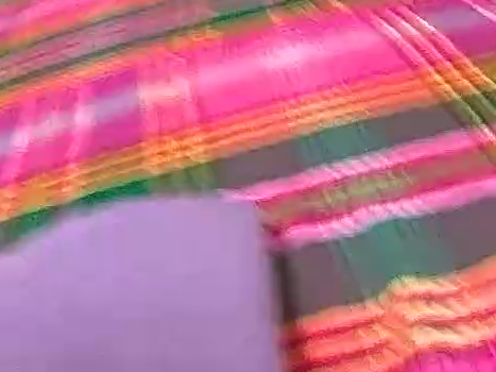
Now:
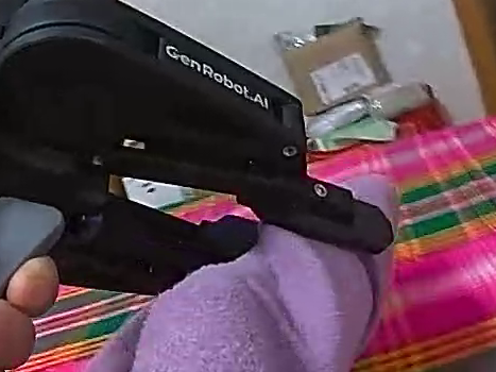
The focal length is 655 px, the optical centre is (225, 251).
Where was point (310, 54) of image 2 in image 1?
out of view
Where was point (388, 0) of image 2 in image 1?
out of view
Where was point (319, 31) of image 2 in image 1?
out of view
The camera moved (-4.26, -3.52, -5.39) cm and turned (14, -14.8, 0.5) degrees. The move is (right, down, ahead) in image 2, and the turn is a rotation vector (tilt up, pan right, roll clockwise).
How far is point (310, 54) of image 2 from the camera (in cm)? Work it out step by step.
In image 1: out of view, so can't triangulate
Depth by eye ≈ 144.1 cm
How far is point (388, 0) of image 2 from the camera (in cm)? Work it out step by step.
In image 1: out of view, so can't triangulate
Depth by eye ≈ 143.3 cm
